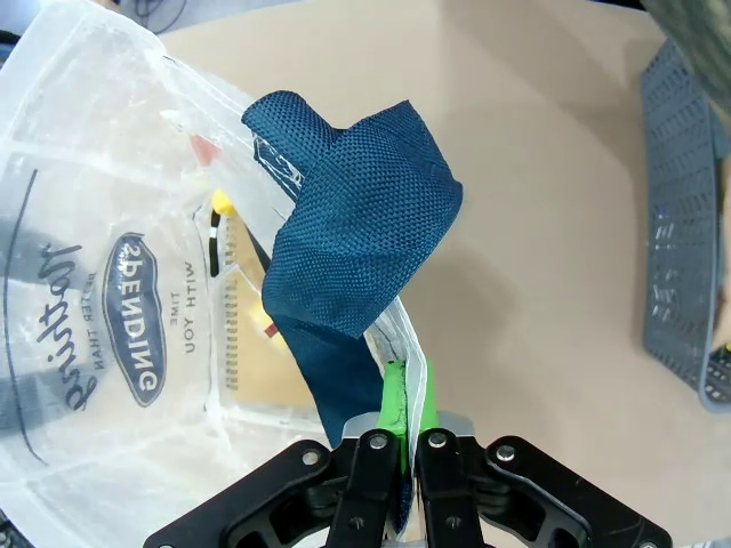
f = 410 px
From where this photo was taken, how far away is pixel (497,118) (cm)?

approx. 33.6 centimetres

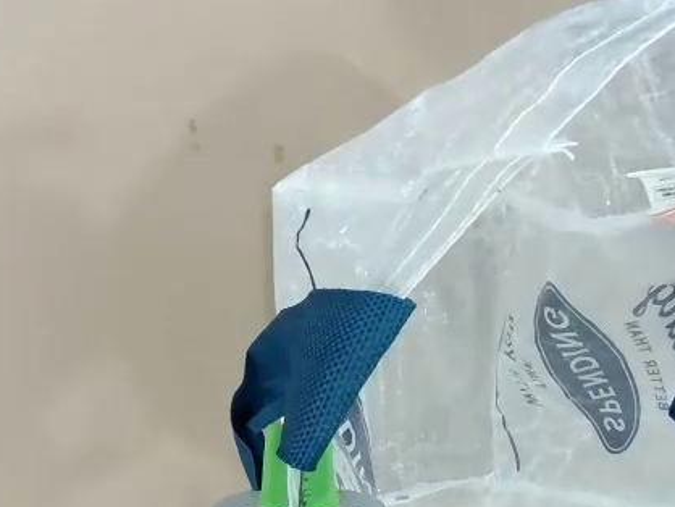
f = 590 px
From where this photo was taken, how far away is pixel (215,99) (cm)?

approx. 38.4 centimetres

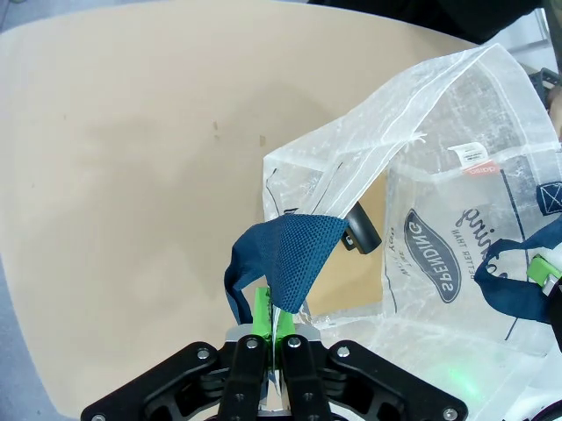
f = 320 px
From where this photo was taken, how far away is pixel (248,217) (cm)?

approx. 39.8 centimetres

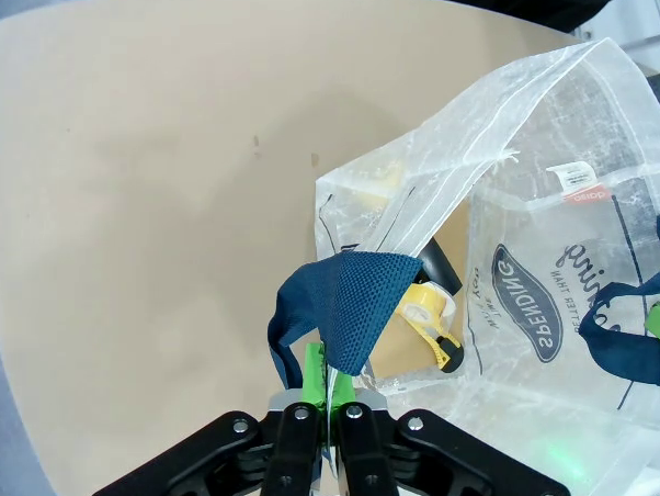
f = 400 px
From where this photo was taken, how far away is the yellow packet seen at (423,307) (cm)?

approx. 38.3 centimetres

